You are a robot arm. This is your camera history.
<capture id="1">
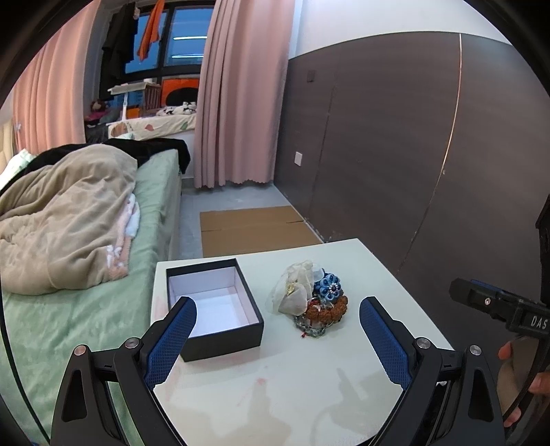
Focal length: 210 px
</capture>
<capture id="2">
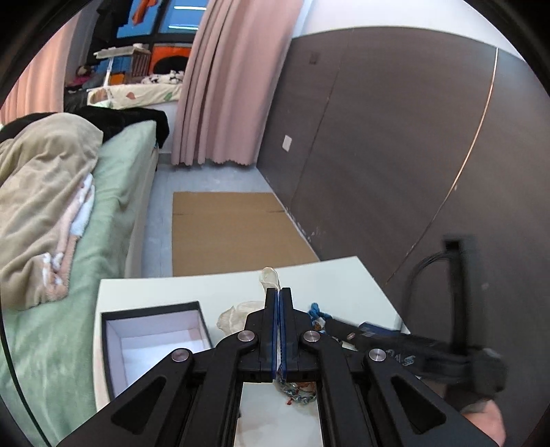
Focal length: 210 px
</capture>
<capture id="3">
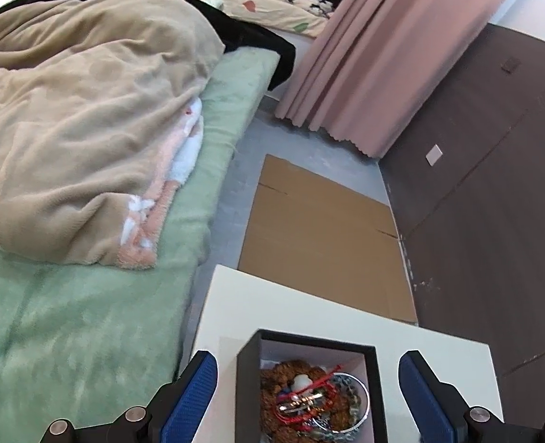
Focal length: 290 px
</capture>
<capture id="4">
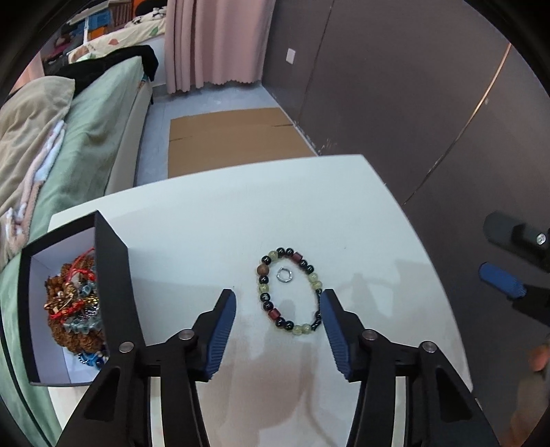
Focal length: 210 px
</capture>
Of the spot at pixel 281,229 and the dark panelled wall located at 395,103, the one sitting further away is the dark panelled wall located at 395,103.
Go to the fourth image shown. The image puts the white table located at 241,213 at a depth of 197 mm.
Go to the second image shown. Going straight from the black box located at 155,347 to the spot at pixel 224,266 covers 697 mm.
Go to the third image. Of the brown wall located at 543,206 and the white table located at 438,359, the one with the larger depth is the brown wall.
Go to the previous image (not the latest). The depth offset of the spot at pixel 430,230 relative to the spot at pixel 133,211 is 834 mm.
